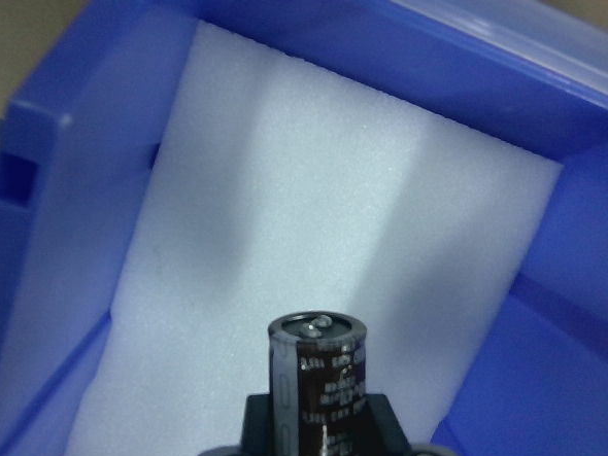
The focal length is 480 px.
Prompt: End effector frame, image vertical: up or down toward the capacitor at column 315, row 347?
Response: Move up in the image.

